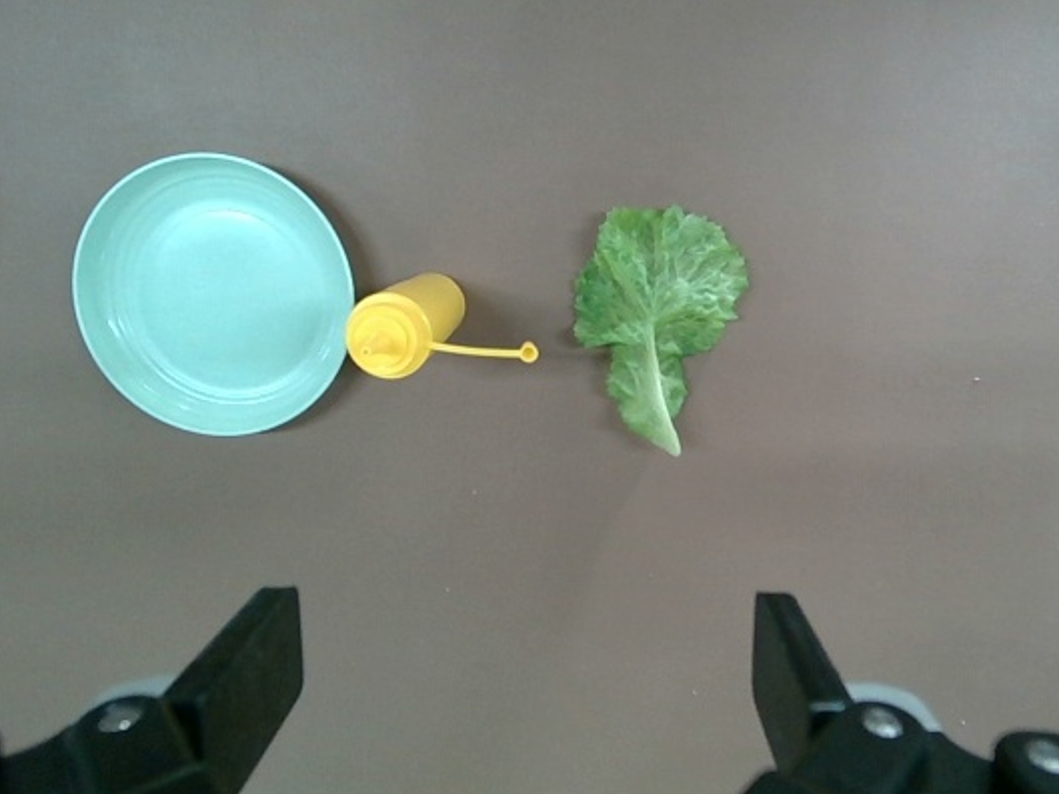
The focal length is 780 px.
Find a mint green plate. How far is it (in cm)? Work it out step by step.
Location: (213, 285)
Edges: (189, 429), (233, 156)
Apparent size = √((233 - 189)² + (429 - 156)²) = 277 px
True size ≈ 19.8 cm
Distance from the camera = focal length · true size / apparent size = 780 · 19.8 / 277 = 55.8 cm
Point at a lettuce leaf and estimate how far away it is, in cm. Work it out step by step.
Location: (663, 281)
Edges: (614, 398), (690, 215)
Apparent size = √((690 - 614)² + (398 - 215)²) = 198 px
True size ≈ 13.9 cm
Distance from the camera = focal length · true size / apparent size = 780 · 13.9 / 198 = 54.8 cm
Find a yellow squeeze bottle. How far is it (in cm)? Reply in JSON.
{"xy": [405, 325], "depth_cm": 41.4}
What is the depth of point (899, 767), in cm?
9.6
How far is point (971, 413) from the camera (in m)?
0.568
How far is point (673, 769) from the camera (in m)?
0.620
